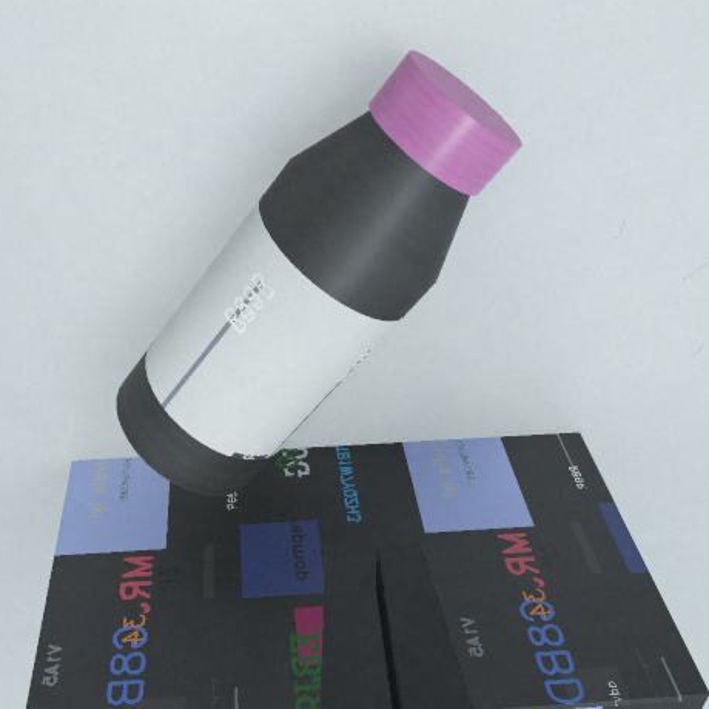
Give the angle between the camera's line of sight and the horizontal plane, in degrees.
51 degrees.
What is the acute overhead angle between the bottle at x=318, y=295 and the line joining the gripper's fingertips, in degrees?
53 degrees.
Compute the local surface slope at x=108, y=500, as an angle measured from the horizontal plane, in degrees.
90 degrees.
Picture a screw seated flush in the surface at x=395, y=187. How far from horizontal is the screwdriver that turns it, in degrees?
60 degrees.
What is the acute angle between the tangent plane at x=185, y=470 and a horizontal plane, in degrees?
9 degrees.
